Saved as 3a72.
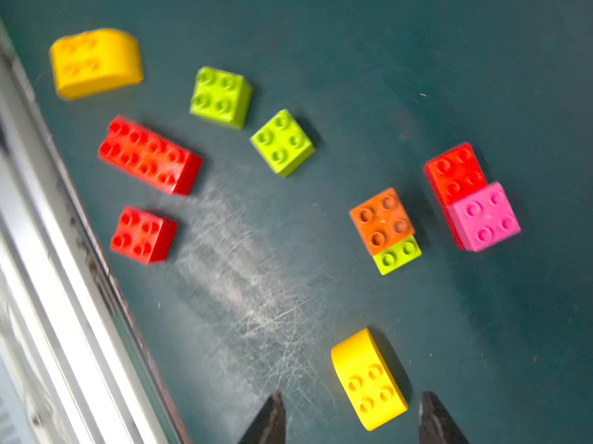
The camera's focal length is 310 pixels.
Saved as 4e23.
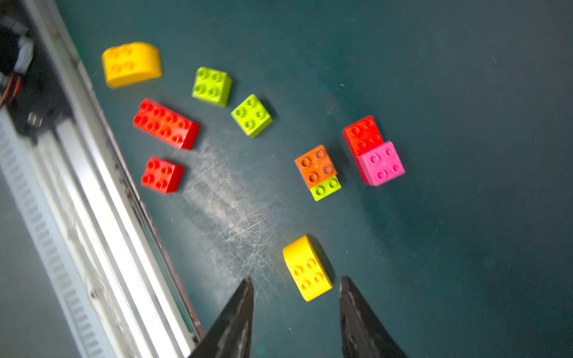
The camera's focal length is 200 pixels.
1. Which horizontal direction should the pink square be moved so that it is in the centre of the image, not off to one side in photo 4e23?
left
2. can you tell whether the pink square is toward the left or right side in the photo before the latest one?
right
